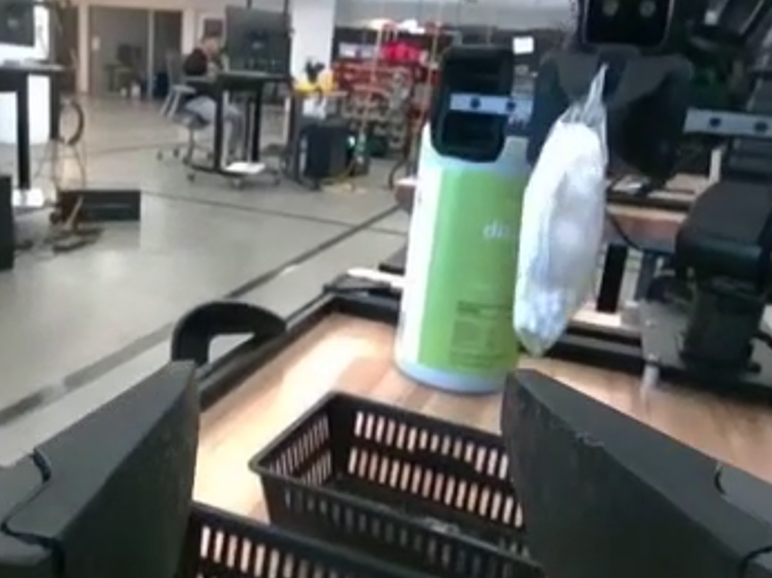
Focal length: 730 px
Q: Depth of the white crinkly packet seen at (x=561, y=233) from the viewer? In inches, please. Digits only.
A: 11.1
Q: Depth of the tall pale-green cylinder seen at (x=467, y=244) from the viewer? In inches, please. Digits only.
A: 22.7
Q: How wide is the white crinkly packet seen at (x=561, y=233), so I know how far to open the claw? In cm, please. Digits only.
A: 3.3
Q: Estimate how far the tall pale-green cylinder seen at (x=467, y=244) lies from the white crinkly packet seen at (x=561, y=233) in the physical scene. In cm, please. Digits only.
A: 29.7
